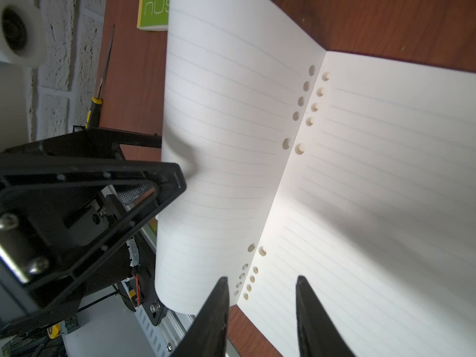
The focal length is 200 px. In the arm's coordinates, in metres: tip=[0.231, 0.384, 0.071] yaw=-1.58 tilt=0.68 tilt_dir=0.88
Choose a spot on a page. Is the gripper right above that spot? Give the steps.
Page: at (413, 221)
Spot straight below the gripper: (312, 249)
Offset right in the picture: about 0.058 m
Offset up in the picture: about 0.028 m
Picture right, in the arm's axes = (cos(yaw), sin(yaw)) = (cos(-1.58), sin(-1.58)) = (-0.009, -1.000)
Picture up, in the arm's axes = (-sin(yaw), cos(yaw)) = (1.000, -0.009)
Move = offset right * picture right + offset up * picture up = 0.058 * (-0.009, -1.000) + 0.028 * (1.000, -0.009) = (0.027, -0.058) m
Goal = tip + move = (0.231, 0.384) + (0.027, -0.058) = (0.258, 0.326) m
Length of the move = sqrt(0.027^2 + (-0.058)^2) = 0.064 m
Lined up (within 0.02 m)? 0.064 >= 0.02, so no
